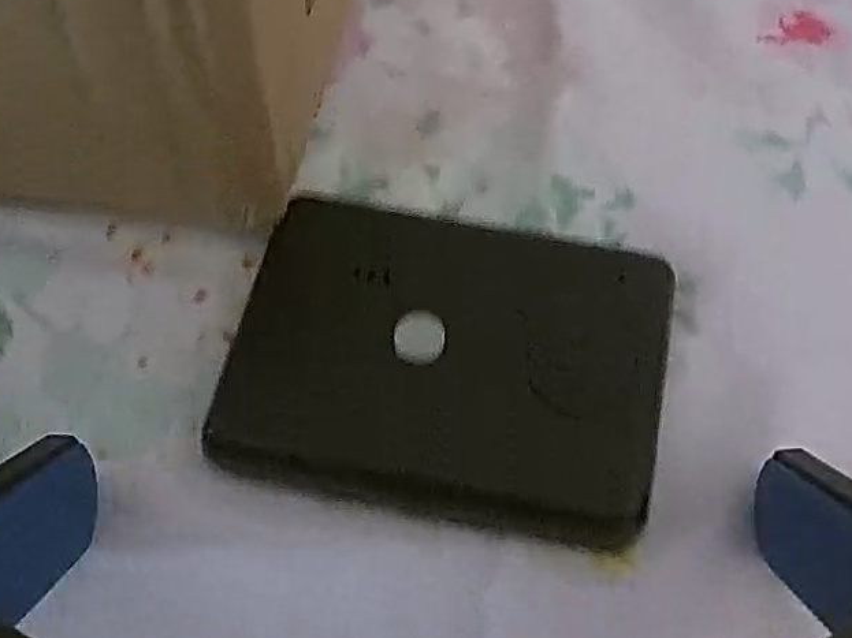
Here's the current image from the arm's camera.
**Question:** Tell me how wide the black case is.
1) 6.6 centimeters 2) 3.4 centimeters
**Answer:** 1

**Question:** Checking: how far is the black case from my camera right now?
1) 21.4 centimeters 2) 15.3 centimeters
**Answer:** 2

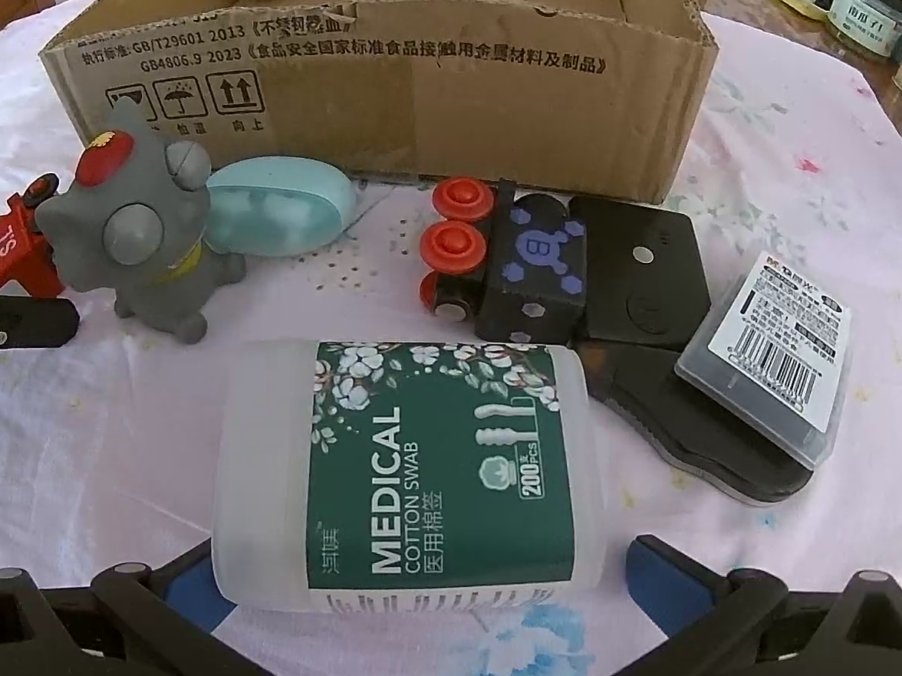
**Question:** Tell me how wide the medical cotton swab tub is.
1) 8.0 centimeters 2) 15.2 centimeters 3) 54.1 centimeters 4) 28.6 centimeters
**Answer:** 1

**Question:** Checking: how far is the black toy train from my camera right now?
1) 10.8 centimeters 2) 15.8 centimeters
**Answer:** 2

